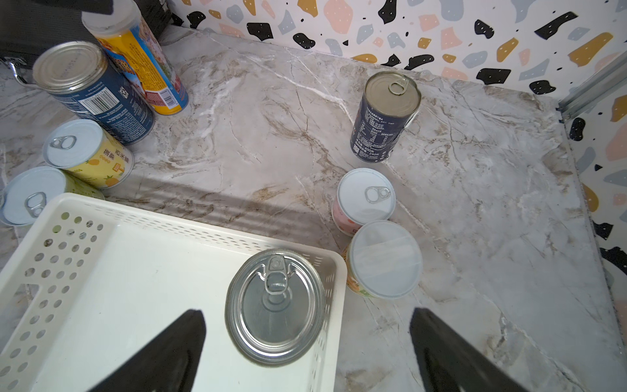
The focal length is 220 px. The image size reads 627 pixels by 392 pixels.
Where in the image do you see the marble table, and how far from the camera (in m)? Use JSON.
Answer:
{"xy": [253, 118], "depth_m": 0.399}

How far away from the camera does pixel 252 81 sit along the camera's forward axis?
1.419ft

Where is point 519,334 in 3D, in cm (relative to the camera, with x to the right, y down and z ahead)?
(27.0, 16.8, 28.3)

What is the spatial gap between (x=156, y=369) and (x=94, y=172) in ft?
1.169

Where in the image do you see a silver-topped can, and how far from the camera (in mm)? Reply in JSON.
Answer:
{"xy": [275, 306], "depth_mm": 189}

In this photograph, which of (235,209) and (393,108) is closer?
(393,108)

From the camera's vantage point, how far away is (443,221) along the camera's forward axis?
0.336 m

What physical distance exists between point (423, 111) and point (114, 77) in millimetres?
501

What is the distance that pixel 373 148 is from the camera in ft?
1.100

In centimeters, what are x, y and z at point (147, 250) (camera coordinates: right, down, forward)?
(-22.4, 7.2, 30.5)

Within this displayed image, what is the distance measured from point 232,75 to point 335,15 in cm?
23.1

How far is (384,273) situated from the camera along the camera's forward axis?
22.3 cm

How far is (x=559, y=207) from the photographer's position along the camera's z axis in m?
0.350

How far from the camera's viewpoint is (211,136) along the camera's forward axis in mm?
383

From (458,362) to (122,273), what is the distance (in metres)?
0.374

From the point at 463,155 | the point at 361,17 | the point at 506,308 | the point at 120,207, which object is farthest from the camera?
the point at 361,17

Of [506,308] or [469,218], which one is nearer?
[506,308]

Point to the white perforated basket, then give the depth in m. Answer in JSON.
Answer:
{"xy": [102, 288], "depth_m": 0.286}

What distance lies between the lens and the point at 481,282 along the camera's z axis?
30.5cm

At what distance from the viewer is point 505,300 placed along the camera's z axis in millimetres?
297
